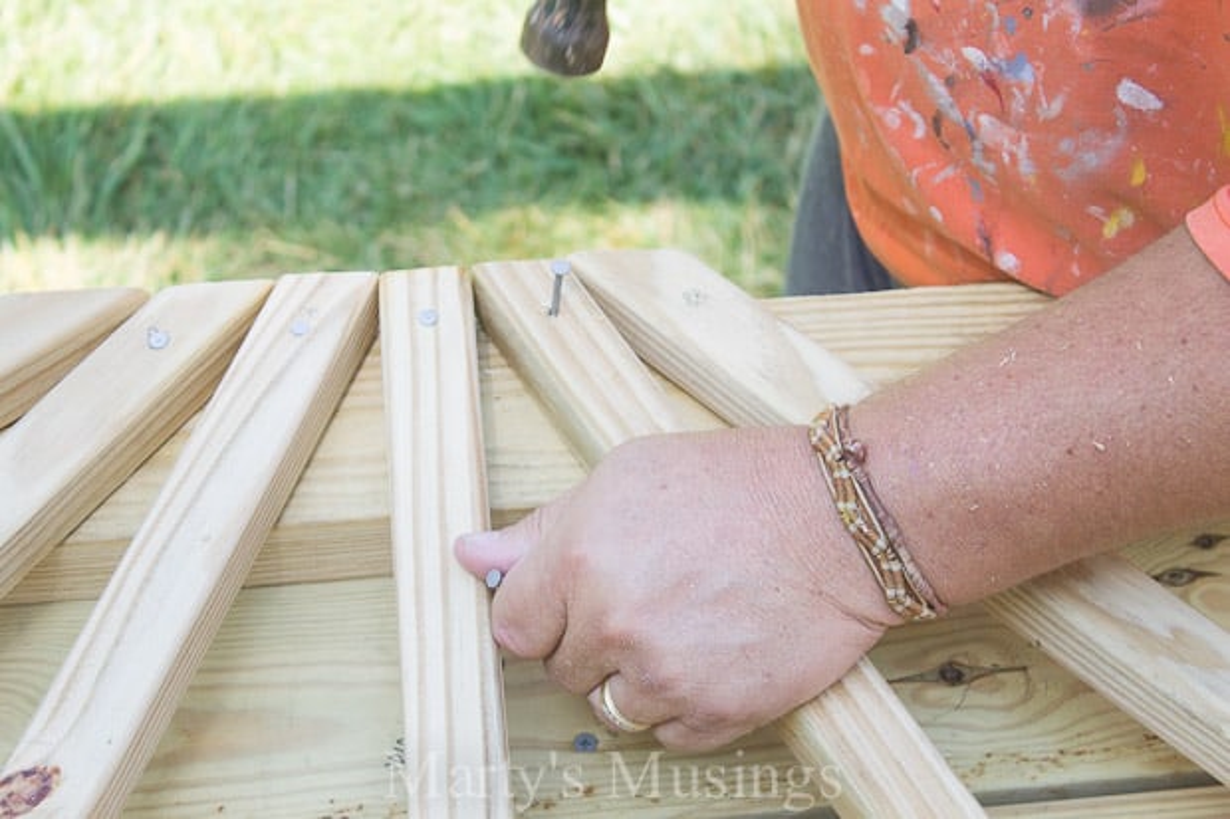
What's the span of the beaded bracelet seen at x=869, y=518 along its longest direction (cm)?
6.3 centimeters.
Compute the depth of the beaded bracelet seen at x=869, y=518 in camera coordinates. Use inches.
23.0 inches.
